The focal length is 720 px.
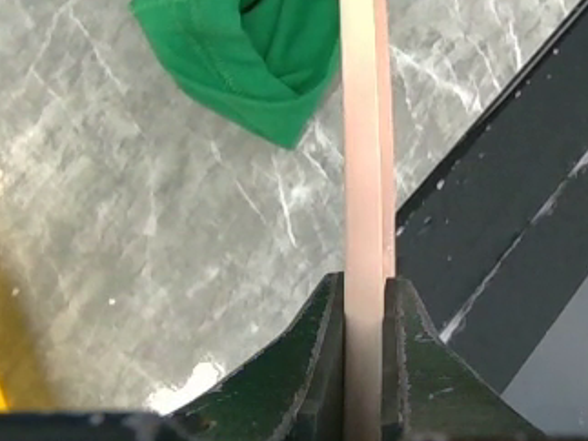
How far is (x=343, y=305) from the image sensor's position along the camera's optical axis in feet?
0.401

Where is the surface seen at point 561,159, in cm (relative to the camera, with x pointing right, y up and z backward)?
(17.1, 3.9, -43.7)

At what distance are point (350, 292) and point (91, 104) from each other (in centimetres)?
28.6

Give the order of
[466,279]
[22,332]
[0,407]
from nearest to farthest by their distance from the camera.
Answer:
[0,407] < [22,332] < [466,279]

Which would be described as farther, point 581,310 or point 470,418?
point 581,310

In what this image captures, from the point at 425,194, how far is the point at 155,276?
15.9 centimetres

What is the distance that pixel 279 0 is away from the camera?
384 mm

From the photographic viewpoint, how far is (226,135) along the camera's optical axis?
1.292 feet

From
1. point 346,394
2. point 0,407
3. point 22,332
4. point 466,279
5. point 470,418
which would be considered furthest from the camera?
point 466,279

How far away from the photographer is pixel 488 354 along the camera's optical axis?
42.0 cm

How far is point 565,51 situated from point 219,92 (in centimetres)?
23.9

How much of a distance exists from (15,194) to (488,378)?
0.278 m

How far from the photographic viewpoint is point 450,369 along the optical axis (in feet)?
0.304

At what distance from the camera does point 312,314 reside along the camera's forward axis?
0.119 metres

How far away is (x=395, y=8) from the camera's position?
418 millimetres

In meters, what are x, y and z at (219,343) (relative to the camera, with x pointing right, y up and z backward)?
(-0.038, -0.065, -0.390)

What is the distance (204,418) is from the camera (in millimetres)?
78

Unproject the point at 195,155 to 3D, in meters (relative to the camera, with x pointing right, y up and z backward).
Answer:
(-0.051, 0.034, -0.390)

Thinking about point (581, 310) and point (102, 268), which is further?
point (581, 310)

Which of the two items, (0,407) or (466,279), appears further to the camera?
(466,279)

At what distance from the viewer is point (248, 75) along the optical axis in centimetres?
36.2

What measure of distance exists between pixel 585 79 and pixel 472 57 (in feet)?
0.269

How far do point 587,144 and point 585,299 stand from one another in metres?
0.101
